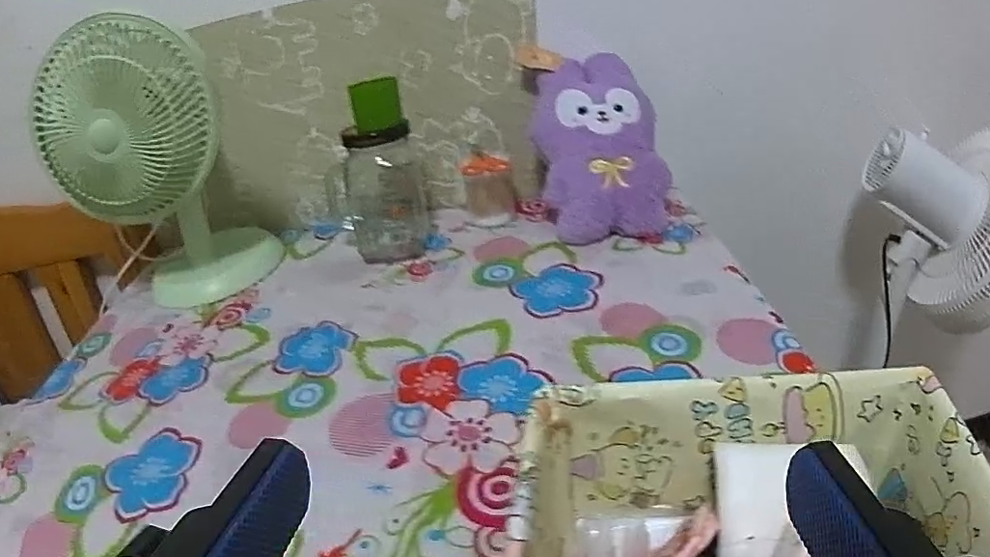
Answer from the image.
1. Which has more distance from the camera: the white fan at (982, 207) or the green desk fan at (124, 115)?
The white fan is further away.
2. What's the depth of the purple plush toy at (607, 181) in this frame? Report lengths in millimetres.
597 mm from the camera.
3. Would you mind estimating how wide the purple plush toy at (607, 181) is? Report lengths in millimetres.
Roughly 116 mm.
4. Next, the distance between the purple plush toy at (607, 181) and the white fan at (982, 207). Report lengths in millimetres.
Roughly 479 mm.
